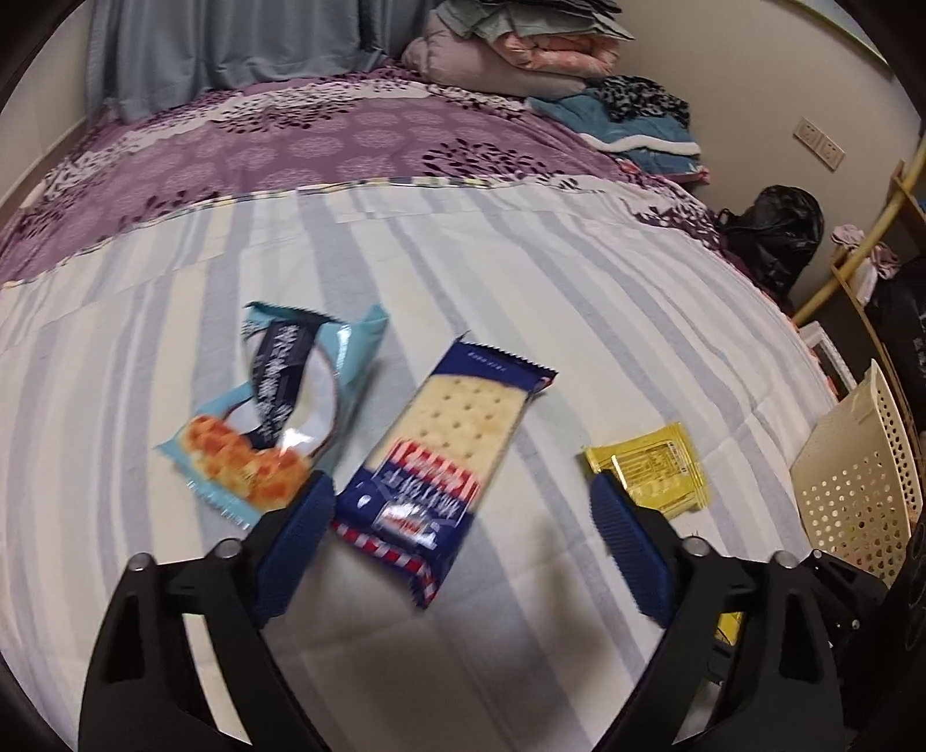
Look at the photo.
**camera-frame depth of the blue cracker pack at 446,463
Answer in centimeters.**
13.1 centimeters.

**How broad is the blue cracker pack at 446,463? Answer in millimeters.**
Close to 44 millimeters.

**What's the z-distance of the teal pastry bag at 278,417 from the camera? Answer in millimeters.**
The teal pastry bag at 278,417 sits about 123 millimeters away.

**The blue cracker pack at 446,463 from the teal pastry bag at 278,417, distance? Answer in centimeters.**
Straight line: 6.7 centimeters.

